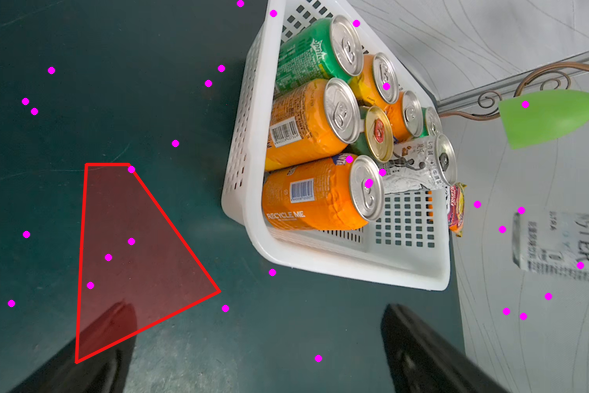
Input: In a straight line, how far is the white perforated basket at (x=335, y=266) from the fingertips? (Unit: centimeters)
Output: 13 centimeters
